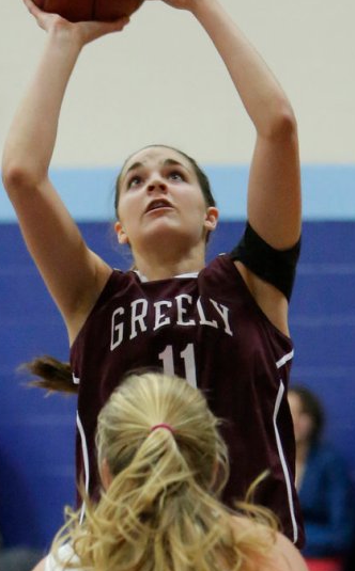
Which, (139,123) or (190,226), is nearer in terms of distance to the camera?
(190,226)

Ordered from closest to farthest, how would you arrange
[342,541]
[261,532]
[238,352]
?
[261,532], [238,352], [342,541]

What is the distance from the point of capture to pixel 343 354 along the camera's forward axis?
17231mm

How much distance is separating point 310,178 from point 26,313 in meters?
1.94

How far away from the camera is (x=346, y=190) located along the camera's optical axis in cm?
1716

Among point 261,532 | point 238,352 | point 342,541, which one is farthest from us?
point 342,541

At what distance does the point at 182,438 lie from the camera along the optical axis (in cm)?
560

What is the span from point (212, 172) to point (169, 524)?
11993 mm

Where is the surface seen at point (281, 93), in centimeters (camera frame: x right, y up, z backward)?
(22, 40, -686)

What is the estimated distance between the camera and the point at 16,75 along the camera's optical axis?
18170 mm

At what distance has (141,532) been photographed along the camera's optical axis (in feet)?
17.9

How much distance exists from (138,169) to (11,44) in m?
10.9

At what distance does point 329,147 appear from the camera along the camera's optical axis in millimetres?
17155

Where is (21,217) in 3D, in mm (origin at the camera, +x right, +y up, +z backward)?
(-327, 144, -6973)

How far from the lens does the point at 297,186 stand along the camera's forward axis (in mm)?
7026

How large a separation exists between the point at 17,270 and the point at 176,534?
12.8m

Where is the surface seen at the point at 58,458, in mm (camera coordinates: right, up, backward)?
(-642, -933, -17839)

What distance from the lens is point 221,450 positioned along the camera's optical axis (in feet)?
19.0

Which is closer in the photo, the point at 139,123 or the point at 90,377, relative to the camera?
the point at 90,377

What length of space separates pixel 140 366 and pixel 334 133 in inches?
404

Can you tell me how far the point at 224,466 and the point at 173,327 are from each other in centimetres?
75

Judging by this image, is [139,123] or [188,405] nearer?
[188,405]

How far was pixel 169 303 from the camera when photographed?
23.0 feet
